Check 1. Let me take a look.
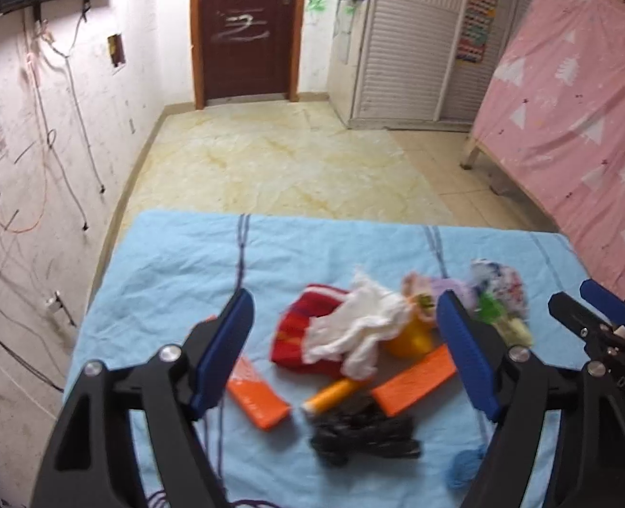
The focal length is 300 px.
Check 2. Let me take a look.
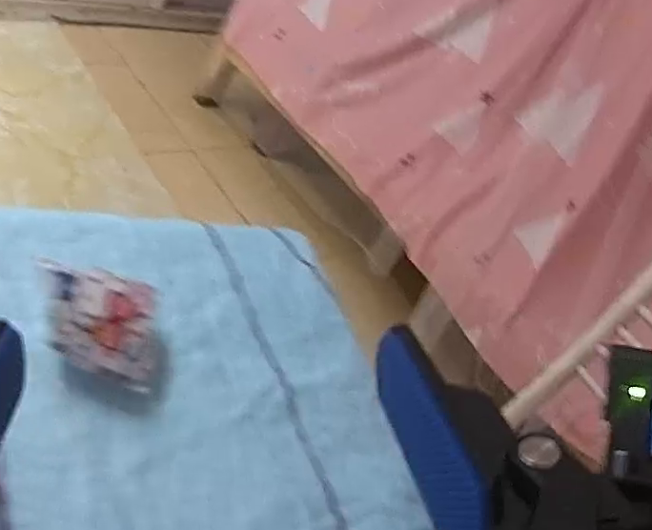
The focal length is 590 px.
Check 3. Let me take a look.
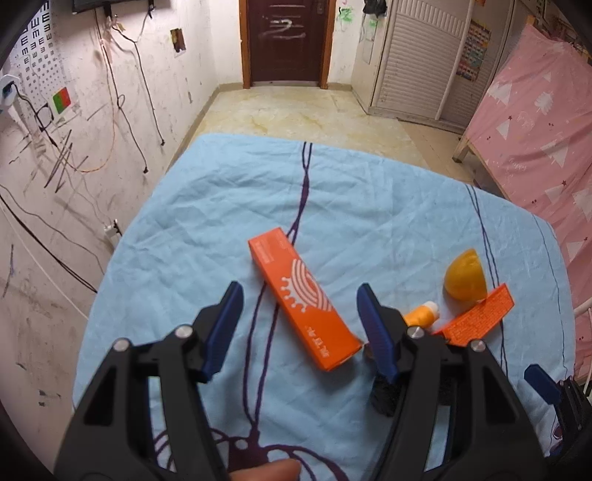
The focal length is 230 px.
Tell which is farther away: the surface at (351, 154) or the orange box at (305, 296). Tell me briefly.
The surface at (351, 154), I'd say.
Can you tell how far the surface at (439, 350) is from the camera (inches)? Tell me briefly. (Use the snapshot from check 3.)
Approximately 2.5 in.
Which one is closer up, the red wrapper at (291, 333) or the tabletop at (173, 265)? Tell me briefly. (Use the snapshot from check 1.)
the red wrapper
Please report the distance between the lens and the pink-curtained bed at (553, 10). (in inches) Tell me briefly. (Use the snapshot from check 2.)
Maybe 52.0 in.
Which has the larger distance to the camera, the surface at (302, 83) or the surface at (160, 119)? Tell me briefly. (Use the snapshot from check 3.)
Farther: the surface at (302, 83)
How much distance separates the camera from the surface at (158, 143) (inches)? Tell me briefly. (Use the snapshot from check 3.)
The surface at (158, 143) sits about 41.0 in away.
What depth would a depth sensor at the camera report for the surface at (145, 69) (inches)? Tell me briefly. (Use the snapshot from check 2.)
Roughly 79.0 in.
